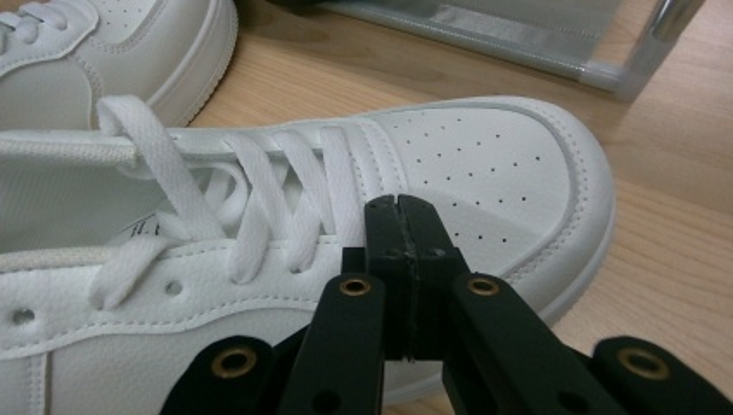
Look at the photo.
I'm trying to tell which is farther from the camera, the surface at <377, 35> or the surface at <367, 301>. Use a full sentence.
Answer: For the surface at <377, 35> versus the surface at <367, 301>, the deeper object is the surface at <377, 35>.
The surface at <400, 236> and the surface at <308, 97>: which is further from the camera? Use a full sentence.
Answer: Comparing the surface at <400, 236> with the surface at <308, 97>, the object at greater depth is the surface at <308, 97>.
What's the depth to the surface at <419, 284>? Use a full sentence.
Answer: In this image, the depth of the surface at <419, 284> is roughly 7.6 centimetres.
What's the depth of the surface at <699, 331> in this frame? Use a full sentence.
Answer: The range from the camera to the surface at <699, 331> is 13.8 centimetres.
